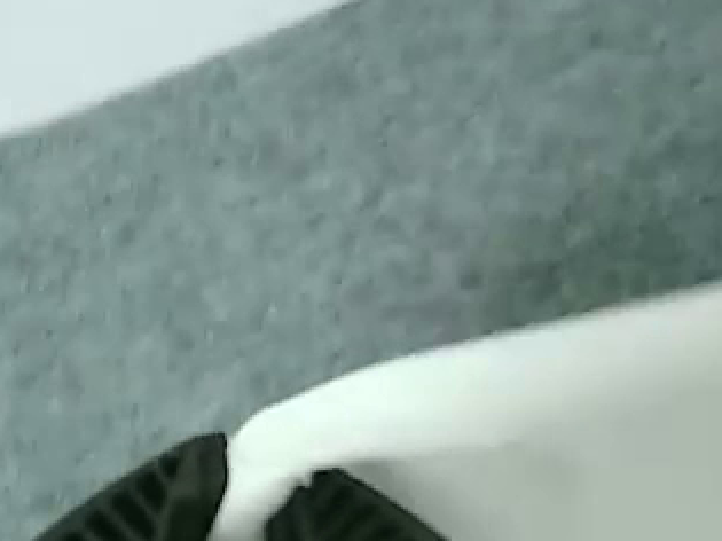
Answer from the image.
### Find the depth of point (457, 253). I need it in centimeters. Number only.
28.6

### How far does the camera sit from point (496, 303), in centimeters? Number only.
27.6

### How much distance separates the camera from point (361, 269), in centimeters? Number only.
29.1

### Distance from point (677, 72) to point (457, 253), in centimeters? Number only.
7.8

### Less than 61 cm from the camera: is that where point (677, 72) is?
yes

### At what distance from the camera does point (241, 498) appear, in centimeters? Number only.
12.4

